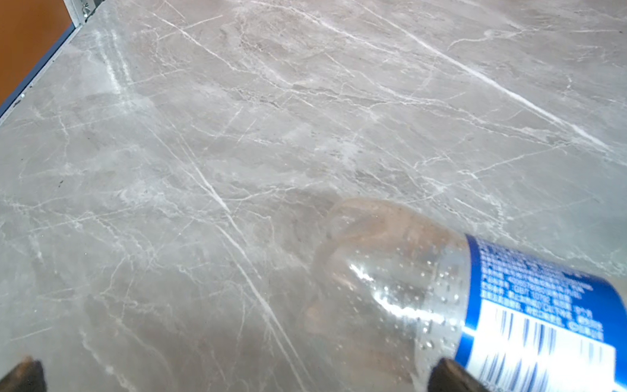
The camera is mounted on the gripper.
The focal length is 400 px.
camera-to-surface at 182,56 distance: 310 mm.
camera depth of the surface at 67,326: 178 mm.
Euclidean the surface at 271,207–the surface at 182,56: 166 mm.
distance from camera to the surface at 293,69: 301 mm.
